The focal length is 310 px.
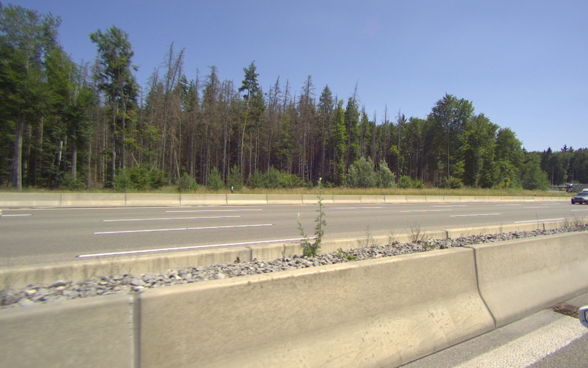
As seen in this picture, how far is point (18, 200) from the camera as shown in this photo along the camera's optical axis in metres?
9.48

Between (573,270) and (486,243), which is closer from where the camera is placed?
(486,243)

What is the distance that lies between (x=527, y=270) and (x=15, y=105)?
167ft

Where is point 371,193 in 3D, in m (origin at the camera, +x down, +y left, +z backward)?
(1.05, -9.31, -37.06)

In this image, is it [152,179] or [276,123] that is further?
[276,123]

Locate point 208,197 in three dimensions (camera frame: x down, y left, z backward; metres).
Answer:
(1.02, 6.57, -23.82)

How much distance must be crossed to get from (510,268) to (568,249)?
1.95 meters

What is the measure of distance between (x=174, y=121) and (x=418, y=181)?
52.0 m

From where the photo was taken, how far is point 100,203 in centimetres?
1980

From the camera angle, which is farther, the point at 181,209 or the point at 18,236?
the point at 181,209

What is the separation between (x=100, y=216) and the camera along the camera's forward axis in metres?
13.7

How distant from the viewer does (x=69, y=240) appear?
310 inches

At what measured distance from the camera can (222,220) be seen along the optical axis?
503 inches

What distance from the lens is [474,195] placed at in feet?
140

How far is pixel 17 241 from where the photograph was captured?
7.60m

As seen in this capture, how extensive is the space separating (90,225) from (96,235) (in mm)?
2252

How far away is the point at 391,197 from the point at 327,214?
19843 millimetres

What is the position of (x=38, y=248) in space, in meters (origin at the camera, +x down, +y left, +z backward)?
(1.39, 5.70, -6.87)

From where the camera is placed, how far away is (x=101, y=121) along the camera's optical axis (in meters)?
57.4

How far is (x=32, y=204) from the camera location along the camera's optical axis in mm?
9617

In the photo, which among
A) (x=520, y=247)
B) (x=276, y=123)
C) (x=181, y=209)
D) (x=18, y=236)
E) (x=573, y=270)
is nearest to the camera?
(x=520, y=247)

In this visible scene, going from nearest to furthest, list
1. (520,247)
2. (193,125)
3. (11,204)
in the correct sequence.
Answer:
(520,247) → (11,204) → (193,125)

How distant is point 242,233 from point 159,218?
5.57 meters
